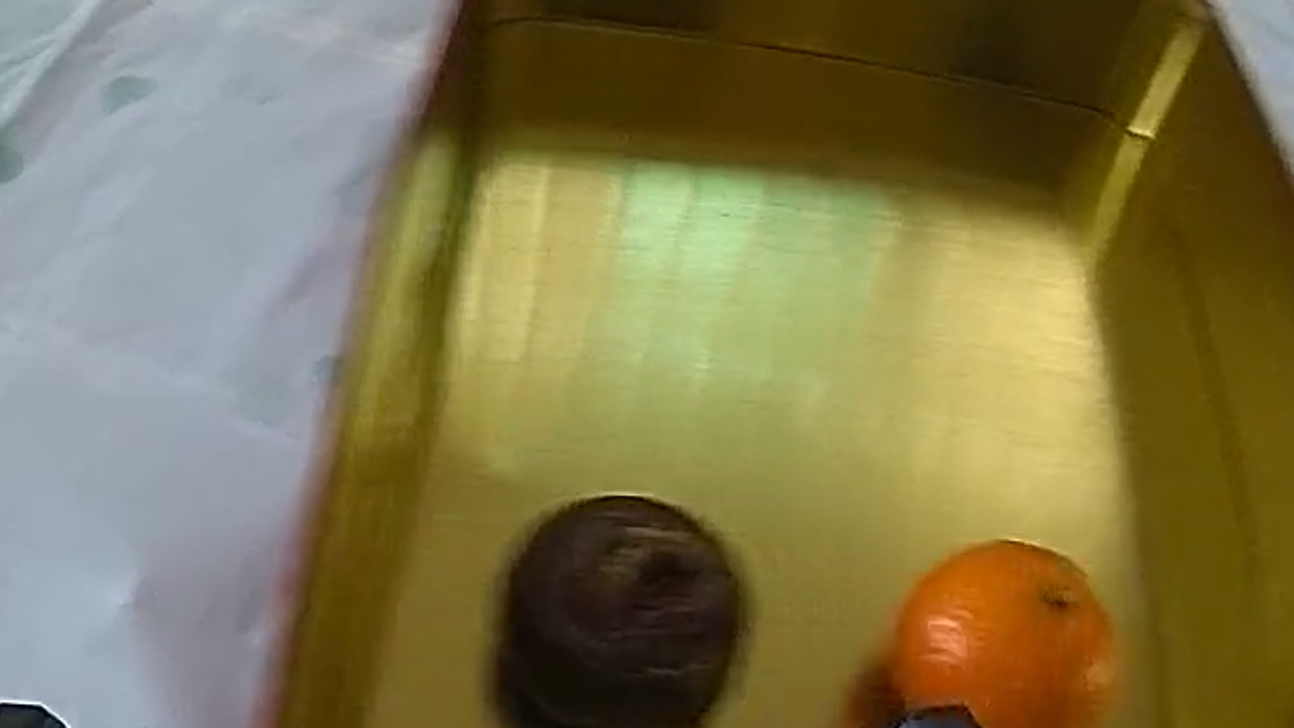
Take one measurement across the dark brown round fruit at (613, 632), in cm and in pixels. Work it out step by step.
Actual span ≈ 3.6 cm
Endpoints: (501, 619), (736, 648)
Span in the image = √((736 - 501)² + (648 - 619)²) = 237 px
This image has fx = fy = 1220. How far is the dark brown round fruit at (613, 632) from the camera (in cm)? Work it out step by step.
Distance = focal length · actual span / span in the image = 1220 · 3.6 / 237 = 18.5 cm
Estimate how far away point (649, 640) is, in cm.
17.4
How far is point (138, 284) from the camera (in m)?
0.244
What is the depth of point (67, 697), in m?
0.191
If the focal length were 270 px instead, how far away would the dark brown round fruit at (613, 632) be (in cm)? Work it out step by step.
Distance = focal length · actual span / span in the image = 270 · 3.6 / 237 = 4.1 cm
